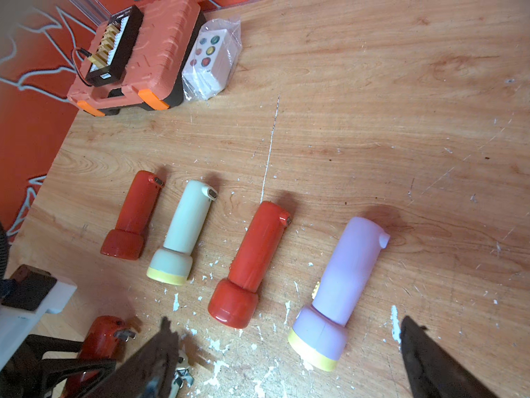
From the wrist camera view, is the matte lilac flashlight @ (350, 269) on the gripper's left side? no
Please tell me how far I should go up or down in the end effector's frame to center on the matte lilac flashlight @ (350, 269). down by 2.0 inches
